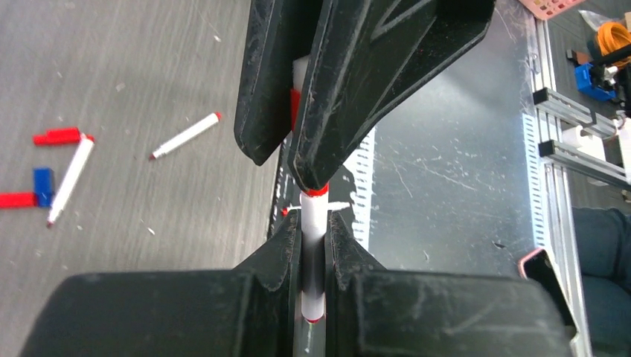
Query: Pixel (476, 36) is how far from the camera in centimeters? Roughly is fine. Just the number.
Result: 10
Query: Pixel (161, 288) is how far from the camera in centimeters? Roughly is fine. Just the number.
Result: 3
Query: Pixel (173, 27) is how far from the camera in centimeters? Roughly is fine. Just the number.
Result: 36
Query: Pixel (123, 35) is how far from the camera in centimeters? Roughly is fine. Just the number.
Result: 34
